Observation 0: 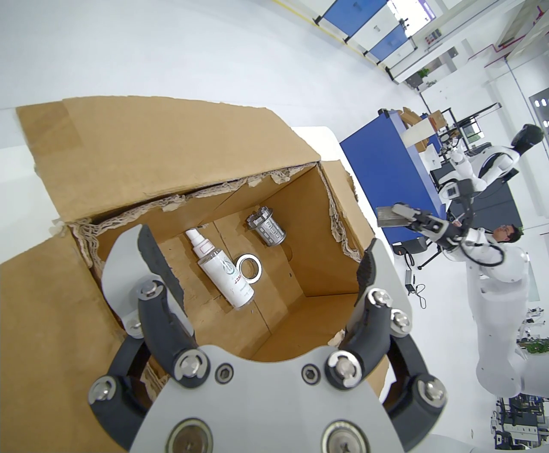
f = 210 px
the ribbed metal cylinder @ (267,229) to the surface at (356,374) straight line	12 inches.
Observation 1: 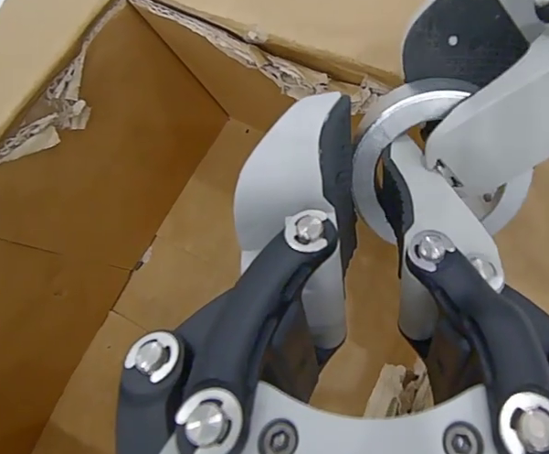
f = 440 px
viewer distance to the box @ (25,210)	11 inches.
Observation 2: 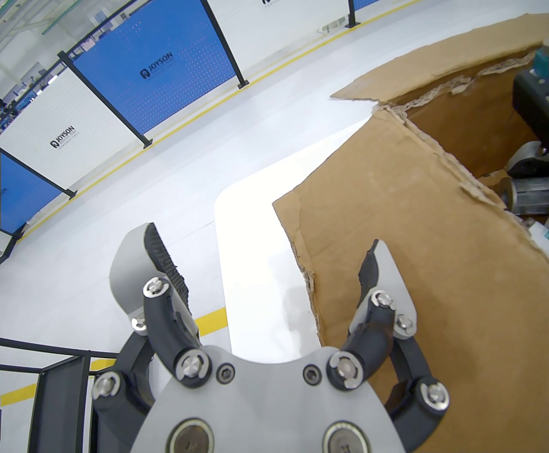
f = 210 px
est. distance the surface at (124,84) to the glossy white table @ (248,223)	111 inches.
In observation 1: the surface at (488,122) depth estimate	4 inches.
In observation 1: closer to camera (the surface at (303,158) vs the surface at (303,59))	The surface at (303,158).
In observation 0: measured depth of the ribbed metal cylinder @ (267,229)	14 inches.
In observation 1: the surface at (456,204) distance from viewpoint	4 inches.
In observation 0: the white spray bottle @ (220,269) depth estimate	11 inches.
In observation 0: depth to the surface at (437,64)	200 inches.
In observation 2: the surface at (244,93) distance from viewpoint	89 inches.
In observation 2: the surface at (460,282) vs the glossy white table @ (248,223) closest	The surface at (460,282).
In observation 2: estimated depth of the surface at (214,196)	61 inches.
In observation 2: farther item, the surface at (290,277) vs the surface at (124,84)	The surface at (124,84).
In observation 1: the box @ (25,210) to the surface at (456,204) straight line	10 inches.
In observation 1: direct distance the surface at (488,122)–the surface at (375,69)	4 inches.
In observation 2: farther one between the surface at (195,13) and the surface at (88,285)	The surface at (195,13).
